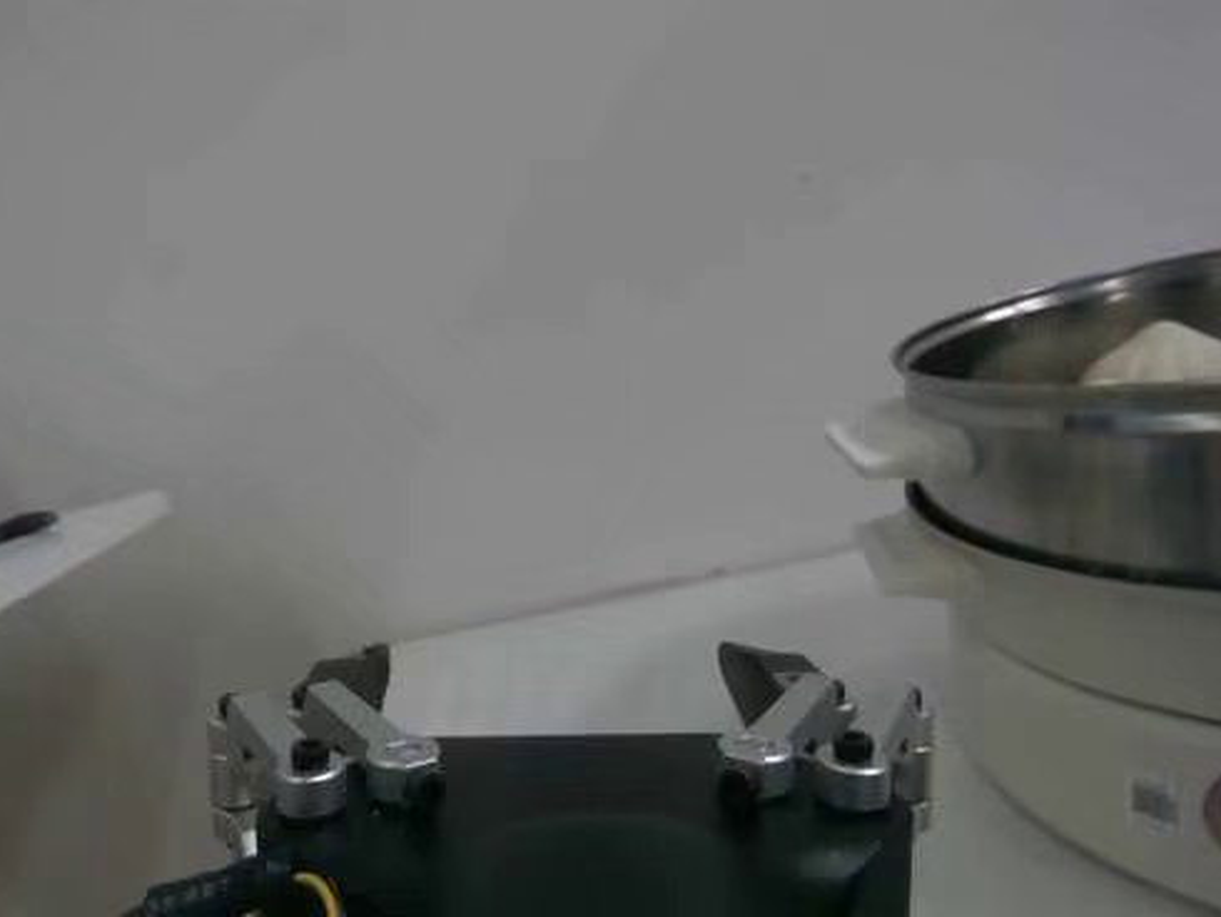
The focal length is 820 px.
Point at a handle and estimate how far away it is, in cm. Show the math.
Pixel: (895, 444)
Endpoints: (828, 439), (968, 439)
Apparent size = 968 - 828 = 140 px
Real size: about 6.5 cm
Depth = focal length * real size / apparent size = 820 * 6.5 / 140 = 38.1 cm
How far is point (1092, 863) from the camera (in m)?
0.355
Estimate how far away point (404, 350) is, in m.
0.725
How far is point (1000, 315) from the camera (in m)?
0.460
